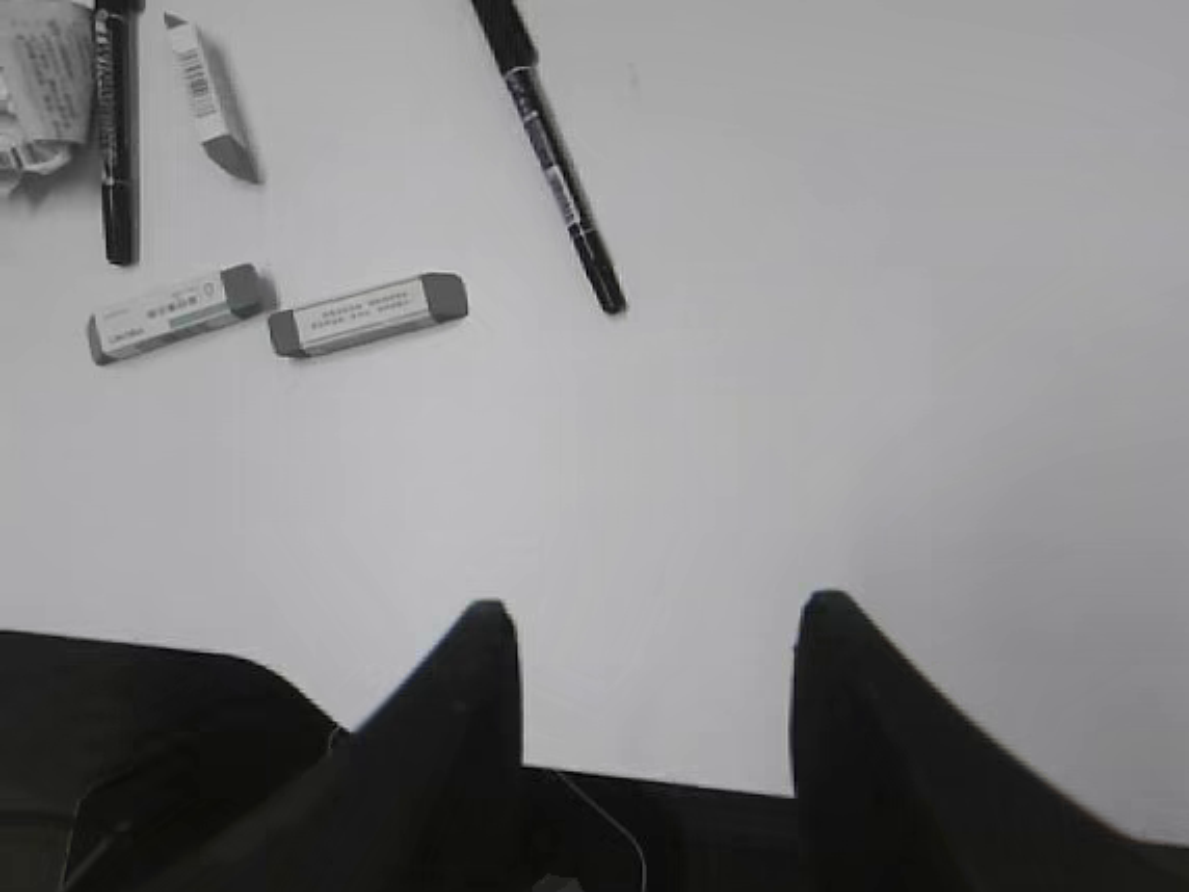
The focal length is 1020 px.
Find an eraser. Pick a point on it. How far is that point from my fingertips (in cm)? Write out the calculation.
Where the fingertips would meet: pixel (658, 672), depth ≈ 12.1 cm
Eraser: pixel (427, 300), depth ≈ 33.8 cm
Forward = object depth − fingertip depth = 33.8 − 12.1 = 21.7 cm
Right of the fingertips ≈ -7.9 cm
Down from the fingertips ≈ -7.8 cm
Straight-line distance = √(forward² + right² + down²) = √(21.7² + (-7.9)² + (-7.8)²) = 24.4 cm
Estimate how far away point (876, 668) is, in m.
0.098
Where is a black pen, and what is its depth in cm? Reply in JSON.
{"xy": [514, 53], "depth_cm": 35.1}
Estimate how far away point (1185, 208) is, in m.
0.339
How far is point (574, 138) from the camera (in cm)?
35.4
